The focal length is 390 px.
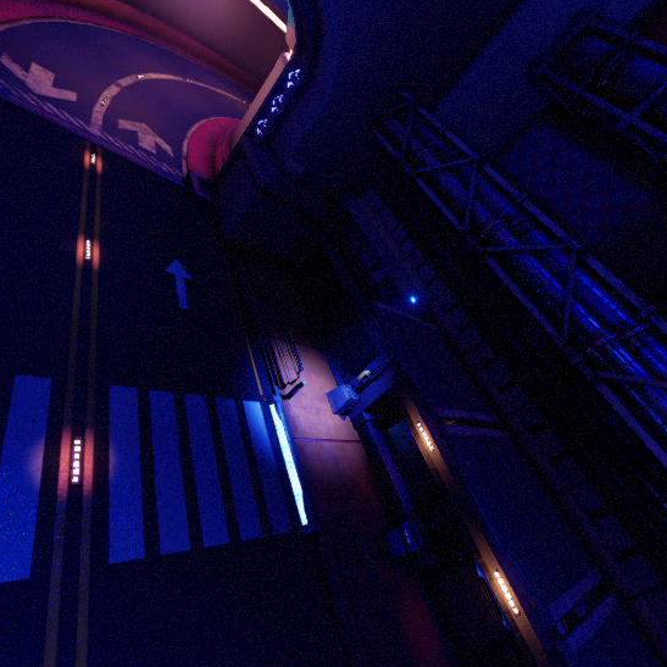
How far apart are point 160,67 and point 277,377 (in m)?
31.5

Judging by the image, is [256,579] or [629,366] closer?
[629,366]

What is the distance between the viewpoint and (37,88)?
60.2 ft

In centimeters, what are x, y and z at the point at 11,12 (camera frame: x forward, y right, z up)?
(2126, -1735, 1735)

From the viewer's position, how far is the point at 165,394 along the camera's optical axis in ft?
39.3

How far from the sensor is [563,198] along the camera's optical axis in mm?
15854

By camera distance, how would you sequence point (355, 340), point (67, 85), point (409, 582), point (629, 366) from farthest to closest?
point (67, 85), point (355, 340), point (409, 582), point (629, 366)

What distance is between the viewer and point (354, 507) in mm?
13705

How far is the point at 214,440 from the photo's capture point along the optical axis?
12012mm

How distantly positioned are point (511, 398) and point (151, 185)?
61.2 feet

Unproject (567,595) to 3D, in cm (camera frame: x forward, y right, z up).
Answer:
(783, 473, -527)

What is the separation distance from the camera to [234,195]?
2035 cm

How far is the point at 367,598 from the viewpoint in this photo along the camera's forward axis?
1166 cm

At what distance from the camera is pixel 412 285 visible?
1608 centimetres

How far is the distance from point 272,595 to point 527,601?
24.1 ft

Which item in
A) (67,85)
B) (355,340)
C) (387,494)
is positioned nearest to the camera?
(387,494)

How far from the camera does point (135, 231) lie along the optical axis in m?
16.2

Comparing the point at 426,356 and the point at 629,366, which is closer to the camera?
the point at 629,366

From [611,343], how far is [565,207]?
28.0ft

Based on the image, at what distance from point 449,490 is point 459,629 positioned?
4338mm

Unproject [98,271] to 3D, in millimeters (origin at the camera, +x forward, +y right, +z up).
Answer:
(13430, -7973, 2130)

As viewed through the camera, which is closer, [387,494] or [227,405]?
[227,405]

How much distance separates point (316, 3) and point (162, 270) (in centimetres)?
1277
